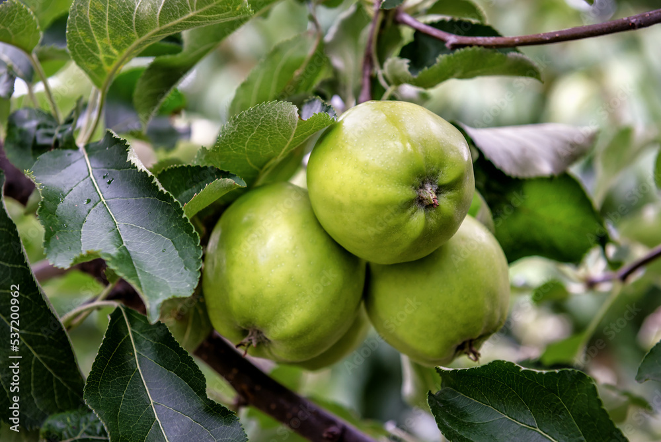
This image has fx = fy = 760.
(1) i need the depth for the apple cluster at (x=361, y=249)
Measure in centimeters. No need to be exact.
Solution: 31 centimeters
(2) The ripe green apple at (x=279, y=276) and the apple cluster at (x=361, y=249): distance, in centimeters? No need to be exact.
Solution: 4 centimeters
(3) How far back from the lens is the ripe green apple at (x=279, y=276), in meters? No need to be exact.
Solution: 0.32 meters
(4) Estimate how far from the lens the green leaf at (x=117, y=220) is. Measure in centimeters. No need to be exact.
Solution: 30 centimeters
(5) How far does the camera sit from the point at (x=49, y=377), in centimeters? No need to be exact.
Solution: 34 centimeters
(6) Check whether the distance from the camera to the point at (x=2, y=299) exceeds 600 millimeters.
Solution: no
